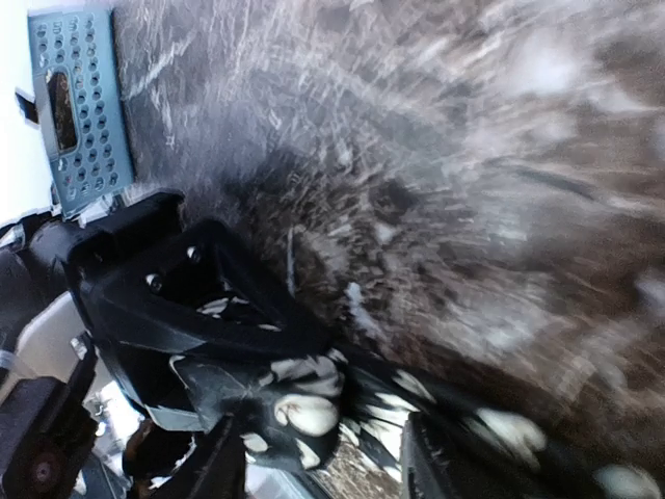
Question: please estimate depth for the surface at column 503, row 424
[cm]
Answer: ~7.1 cm

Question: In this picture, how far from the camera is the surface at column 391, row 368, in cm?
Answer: ~9.8 cm

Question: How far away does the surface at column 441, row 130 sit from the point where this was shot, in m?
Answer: ~0.062 m

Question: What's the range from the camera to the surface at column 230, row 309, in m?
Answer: ~0.129 m

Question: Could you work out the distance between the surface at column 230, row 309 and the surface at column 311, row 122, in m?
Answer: ~0.075 m

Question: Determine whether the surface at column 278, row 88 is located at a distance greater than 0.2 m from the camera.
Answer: no

